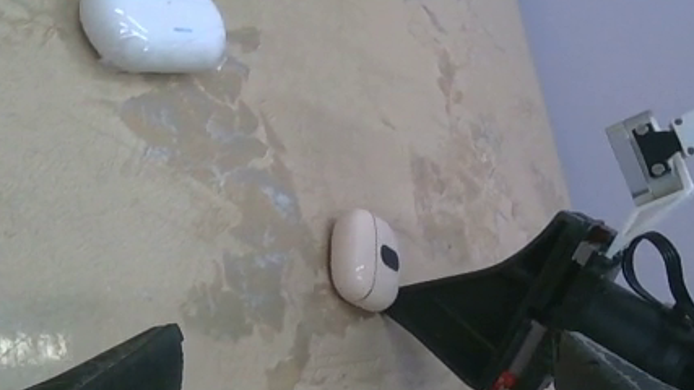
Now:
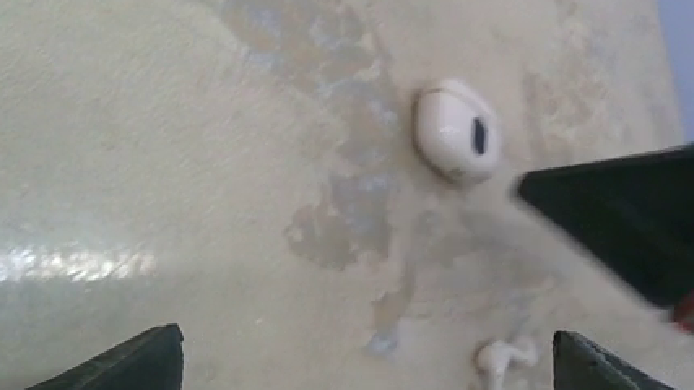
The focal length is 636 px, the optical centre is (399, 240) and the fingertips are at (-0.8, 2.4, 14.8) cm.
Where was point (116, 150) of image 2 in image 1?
[17, 237]
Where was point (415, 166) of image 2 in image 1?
[307, 244]
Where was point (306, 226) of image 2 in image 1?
[201, 302]
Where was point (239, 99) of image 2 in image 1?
[137, 189]
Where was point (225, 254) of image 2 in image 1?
[121, 329]
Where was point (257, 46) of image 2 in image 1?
[155, 141]
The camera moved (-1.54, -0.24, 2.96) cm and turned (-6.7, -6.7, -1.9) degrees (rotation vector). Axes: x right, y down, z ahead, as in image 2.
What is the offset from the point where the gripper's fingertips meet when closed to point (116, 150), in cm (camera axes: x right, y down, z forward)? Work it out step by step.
Match in image 1: (17, 237)
Lens distortion: small
Corrected for the turn = (17, 237) rotated by (6.7, 6.7, 1.9) degrees = (111, 154)
Disparity in x = 111 - 116 = -5 px, too small to triangulate
Estimated depth ≈ 18.4 cm
Right of the camera = (x - centre x) * depth / focal length = (116 - 399) * 18.4 / 636 = -8.2 cm
Down from the camera = (y - centre y) * depth / focal length = (150 - 240) * 18.4 / 636 = -2.6 cm
From the fingertips = (right, down, depth) - fingertips = (-8.2, -2.6, 18.4) - (-0.8, 2.4, 14.8) = (-7.4, -5.0, 3.6) cm
Would closing now pinch that exact spot? no
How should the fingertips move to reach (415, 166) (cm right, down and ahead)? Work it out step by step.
Match in image 1: (307, 244)
Lens distortion: small
Corrected for the turn = (307, 244) rotated by (6.7, 6.7, 1.9) degrees = (383, 168)
Disparity in x = 383 - 415 = -32 px
Pixels from centre = 383 - 399 = -16 px
Depth = (focal length * move right - pixels from centre * move ahead) / disparity = (636 * (-1.54) - (-16) * 2.96) / (-32) = (-979.44 - (-47.36)) / (-32) = -932.08 / (-32) = 29.1 cm
Right of the camera = (x - centre x) * depth / focal length = (415 - 399) * 29.1 / 636 = 0.7 cm
Down from the camera = (y - centre y) * depth / focal length = (166 - 240) * 29.1 / 636 = -3.4 cm
From the fingertips = (right, down, depth) - fingertips = (0.7, -3.4, 29.1) - (-0.8, 2.4, 14.8) = (1.5, -5.8, 14.3) cm
Would closing now pinch that exact spot? no
